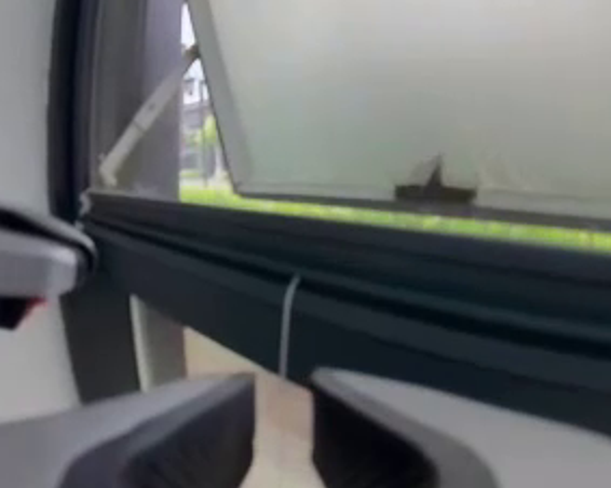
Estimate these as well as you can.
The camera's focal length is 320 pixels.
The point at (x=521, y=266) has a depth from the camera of 137 mm.
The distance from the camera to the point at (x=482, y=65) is 355 mm.
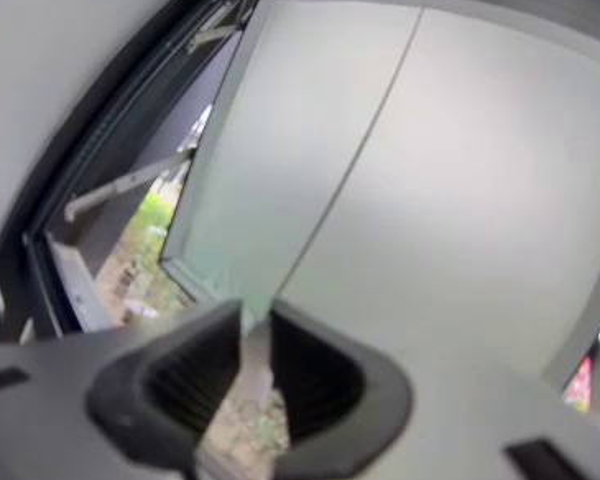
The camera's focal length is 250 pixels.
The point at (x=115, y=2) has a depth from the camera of 225 mm.
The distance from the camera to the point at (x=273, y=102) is 462 mm.
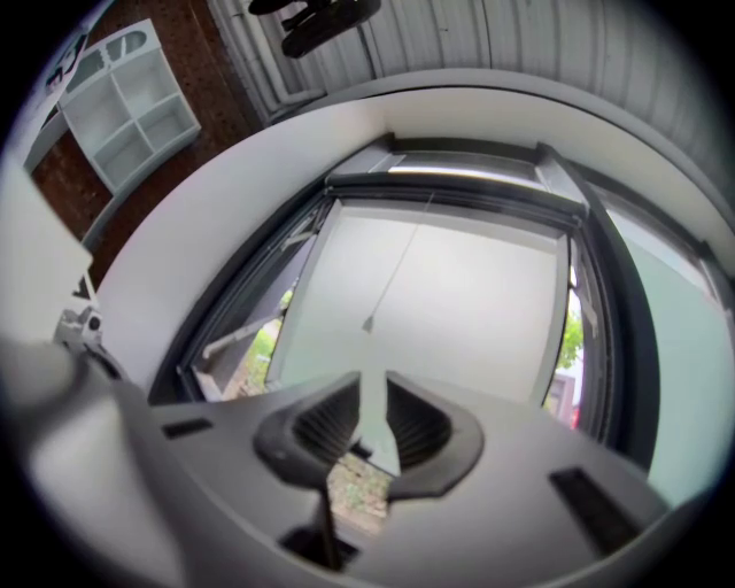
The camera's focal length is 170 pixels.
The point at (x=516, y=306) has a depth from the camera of 369 mm.
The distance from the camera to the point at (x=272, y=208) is 505 mm.
